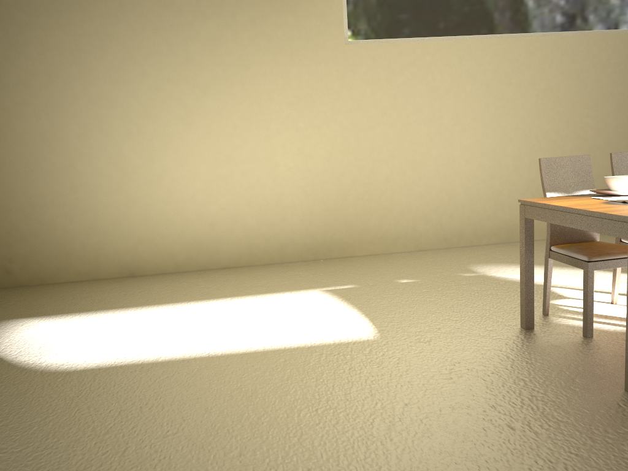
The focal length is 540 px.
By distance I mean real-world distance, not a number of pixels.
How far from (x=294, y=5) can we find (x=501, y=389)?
169 inches

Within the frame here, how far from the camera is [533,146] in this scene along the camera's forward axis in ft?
19.6

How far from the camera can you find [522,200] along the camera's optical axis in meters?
3.19

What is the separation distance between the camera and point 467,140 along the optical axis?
585 cm

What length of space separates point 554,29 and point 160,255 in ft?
16.0

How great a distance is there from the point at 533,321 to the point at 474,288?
1.01 m

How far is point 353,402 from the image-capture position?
2501 mm

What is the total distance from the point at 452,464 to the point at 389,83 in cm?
441

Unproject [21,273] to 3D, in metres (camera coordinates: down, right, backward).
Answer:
(0.38, -2.93, -5.44)

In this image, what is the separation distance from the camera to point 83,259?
5504 mm

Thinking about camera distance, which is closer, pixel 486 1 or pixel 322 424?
pixel 322 424

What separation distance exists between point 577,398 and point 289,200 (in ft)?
12.3

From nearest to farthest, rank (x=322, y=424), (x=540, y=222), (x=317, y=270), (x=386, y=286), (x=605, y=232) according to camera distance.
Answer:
(x=322, y=424)
(x=605, y=232)
(x=386, y=286)
(x=317, y=270)
(x=540, y=222)

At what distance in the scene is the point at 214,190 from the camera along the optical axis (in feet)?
18.3

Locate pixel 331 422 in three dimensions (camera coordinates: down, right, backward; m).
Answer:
(0.80, 0.08, -2.33)

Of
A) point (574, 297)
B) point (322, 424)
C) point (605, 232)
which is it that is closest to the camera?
point (322, 424)

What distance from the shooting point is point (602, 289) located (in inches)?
160

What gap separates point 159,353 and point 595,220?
2.51 metres

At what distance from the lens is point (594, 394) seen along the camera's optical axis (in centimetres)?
243

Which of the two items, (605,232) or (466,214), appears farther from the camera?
(466,214)

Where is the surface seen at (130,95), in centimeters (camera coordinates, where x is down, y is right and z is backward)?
(-138, -180, -534)

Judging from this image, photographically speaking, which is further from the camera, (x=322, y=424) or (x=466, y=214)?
(x=466, y=214)

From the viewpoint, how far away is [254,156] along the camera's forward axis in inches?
220
